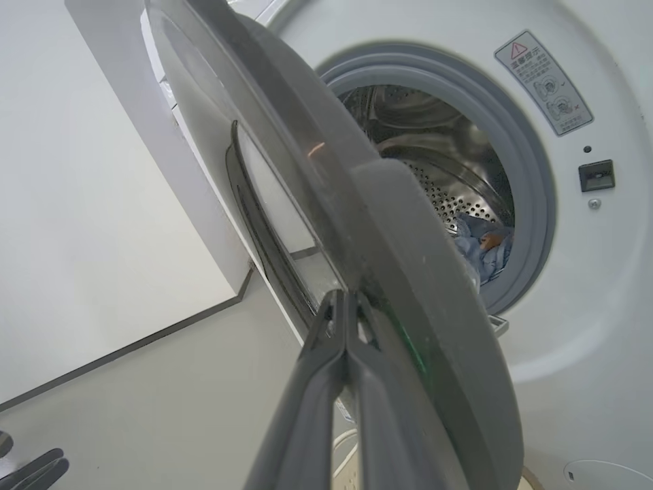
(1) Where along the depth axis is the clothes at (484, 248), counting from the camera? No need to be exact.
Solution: around 17 in
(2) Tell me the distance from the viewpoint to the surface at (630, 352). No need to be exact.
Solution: around 10 in
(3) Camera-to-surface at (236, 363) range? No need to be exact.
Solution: around 44 in
